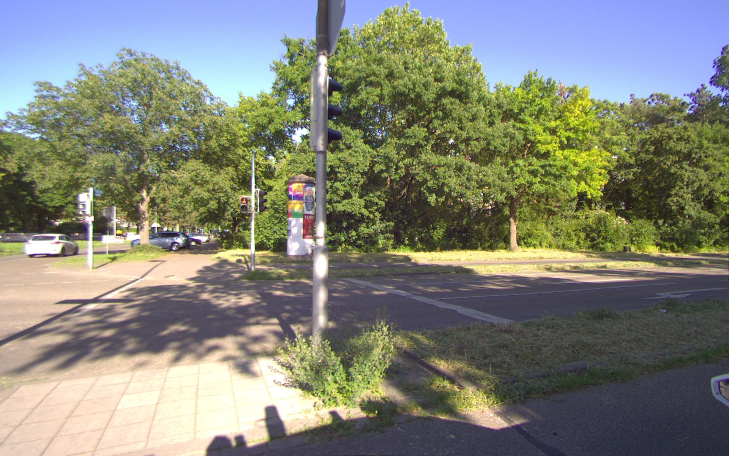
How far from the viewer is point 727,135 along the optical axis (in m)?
35.8

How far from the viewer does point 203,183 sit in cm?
2006

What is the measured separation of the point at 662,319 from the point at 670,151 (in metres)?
38.9

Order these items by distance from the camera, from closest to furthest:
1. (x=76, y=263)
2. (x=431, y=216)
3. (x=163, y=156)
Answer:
(x=76, y=263)
(x=163, y=156)
(x=431, y=216)

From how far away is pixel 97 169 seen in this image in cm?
1864

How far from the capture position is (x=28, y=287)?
9.96 meters

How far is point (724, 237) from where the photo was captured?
126 ft

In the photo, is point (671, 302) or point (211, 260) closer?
point (671, 302)

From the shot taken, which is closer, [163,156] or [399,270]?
[399,270]

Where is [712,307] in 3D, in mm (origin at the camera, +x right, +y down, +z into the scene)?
(6643, 1411, 7183)

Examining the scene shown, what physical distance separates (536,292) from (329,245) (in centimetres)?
1779

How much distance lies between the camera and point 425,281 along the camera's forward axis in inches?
484

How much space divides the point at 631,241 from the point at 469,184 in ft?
78.0

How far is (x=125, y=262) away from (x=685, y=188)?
44127 mm

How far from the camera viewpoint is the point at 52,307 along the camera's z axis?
289 inches

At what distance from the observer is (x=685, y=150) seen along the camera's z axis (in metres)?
34.7

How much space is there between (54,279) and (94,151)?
10.4 metres

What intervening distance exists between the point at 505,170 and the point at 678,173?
23297 millimetres

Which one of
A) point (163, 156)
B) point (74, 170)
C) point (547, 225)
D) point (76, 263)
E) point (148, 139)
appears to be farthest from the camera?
point (547, 225)

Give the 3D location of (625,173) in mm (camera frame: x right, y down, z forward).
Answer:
(25942, -5508, 37529)

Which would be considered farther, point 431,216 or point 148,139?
point 431,216

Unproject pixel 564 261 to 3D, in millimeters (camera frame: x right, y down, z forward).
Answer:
(10795, 1607, 20471)

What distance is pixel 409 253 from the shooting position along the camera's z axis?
21.5m
